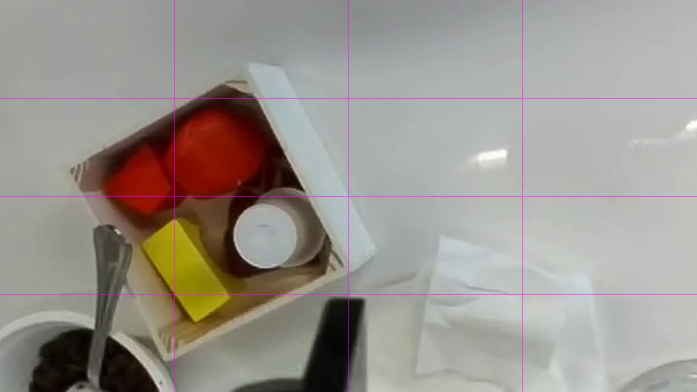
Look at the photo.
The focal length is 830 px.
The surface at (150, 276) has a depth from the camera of 523 millimeters.
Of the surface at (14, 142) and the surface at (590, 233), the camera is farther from the surface at (14, 142).
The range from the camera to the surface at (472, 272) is 468 millimeters.
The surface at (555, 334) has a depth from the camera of 464 millimeters.
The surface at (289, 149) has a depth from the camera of 470 millimeters.
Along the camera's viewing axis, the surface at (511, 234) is 507 millimeters out.
